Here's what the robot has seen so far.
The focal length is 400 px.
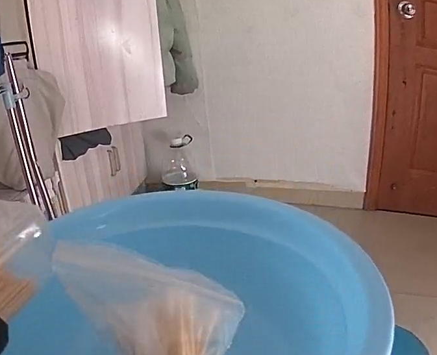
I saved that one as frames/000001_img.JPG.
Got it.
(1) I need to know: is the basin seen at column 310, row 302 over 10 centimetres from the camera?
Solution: yes
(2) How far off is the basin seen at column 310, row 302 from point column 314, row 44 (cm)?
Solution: Roughly 143 centimetres.
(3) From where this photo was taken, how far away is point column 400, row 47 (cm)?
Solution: Point column 400, row 47 sits about 143 centimetres away.
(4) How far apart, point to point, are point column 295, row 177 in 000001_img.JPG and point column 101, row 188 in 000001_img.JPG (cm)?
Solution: It's about 83 centimetres.
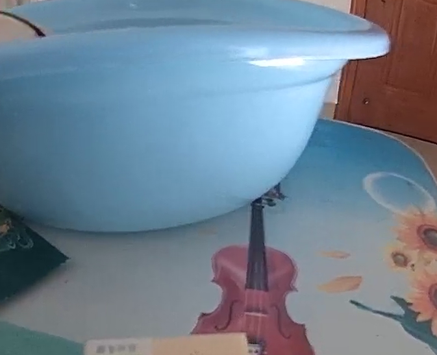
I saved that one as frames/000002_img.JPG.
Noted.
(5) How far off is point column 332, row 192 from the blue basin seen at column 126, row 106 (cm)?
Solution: They're about 14 centimetres apart.
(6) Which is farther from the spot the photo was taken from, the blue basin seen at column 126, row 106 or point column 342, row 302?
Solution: Point column 342, row 302.
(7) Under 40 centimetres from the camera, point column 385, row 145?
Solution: yes
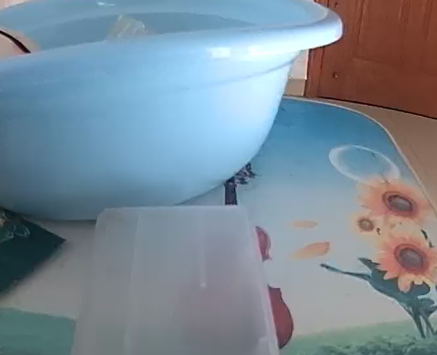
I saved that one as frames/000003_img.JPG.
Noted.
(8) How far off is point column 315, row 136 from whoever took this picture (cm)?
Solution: It's about 28 centimetres away.
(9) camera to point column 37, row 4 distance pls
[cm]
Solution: About 28 centimetres from the camera.
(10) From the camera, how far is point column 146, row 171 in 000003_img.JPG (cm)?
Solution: Looks like 16 centimetres.
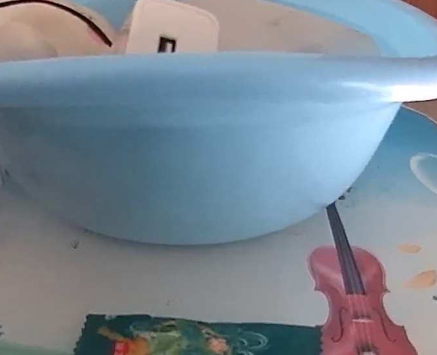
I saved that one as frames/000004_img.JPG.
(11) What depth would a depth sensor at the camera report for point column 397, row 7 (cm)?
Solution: It's about 20 centimetres away.
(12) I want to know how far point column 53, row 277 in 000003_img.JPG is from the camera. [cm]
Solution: It's 16 centimetres away.
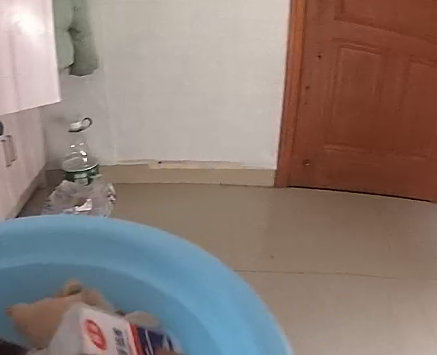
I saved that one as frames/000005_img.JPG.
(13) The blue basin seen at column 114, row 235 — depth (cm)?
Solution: 23 centimetres from the camera.
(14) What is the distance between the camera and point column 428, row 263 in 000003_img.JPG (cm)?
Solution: It's about 18 centimetres away.
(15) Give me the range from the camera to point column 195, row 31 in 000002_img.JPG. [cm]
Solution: The camera is 10 centimetres from point column 195, row 31 in 000002_img.JPG.
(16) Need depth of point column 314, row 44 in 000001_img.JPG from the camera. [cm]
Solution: Roughly 150 centimetres from the viewpoint.
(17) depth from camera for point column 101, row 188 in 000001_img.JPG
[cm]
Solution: 136 centimetres from the camera.
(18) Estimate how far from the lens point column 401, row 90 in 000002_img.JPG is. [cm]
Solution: Maybe 159 centimetres.
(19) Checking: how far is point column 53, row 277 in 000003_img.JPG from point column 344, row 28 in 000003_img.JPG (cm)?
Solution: Straight line: 168 centimetres.
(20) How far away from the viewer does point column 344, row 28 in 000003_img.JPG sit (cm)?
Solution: About 156 centimetres from the camera.
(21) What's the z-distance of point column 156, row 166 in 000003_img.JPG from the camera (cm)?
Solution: About 16 centimetres.
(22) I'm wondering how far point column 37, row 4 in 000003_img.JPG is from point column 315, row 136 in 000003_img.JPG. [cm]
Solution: Estimated: 24 centimetres.
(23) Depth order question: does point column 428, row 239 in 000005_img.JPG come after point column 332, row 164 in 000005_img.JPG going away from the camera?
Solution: no
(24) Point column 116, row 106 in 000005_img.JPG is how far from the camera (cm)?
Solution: Roughly 156 centimetres from the viewpoint.
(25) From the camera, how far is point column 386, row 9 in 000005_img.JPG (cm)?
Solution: Around 139 centimetres.
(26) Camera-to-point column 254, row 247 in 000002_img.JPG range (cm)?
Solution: Roughly 17 centimetres from the viewpoint.
